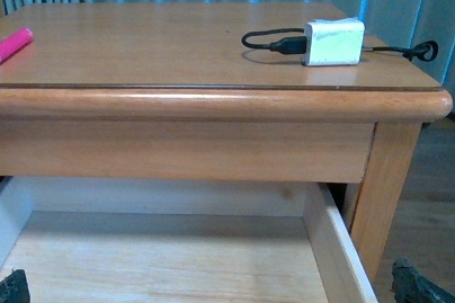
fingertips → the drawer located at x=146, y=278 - 0.36 meters
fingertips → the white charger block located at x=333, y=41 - 0.35 meters
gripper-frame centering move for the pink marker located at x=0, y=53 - left 0.17 meters, then down 0.04 meters
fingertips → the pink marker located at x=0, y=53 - 0.39 meters
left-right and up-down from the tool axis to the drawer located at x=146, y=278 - left 0.03 meters, then down 0.24 meters
